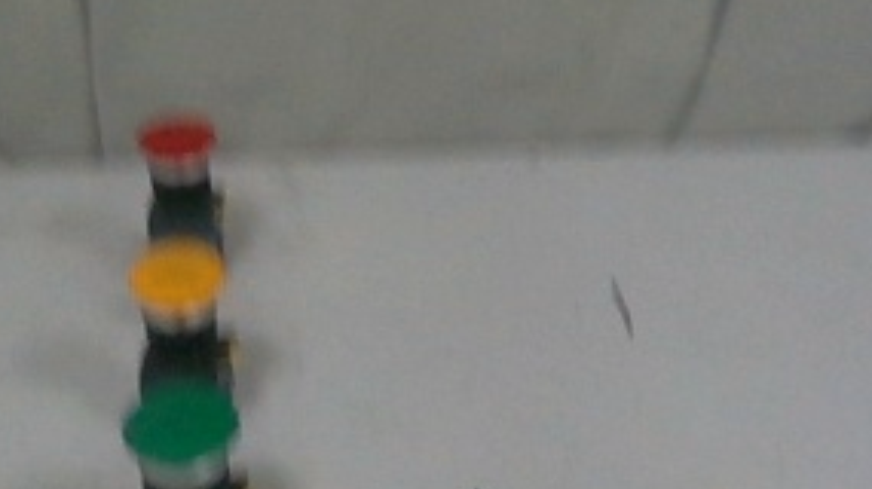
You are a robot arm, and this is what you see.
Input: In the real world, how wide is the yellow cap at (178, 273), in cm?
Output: Around 3.5 centimeters
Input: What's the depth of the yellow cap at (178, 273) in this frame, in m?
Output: Around 0.470 meters
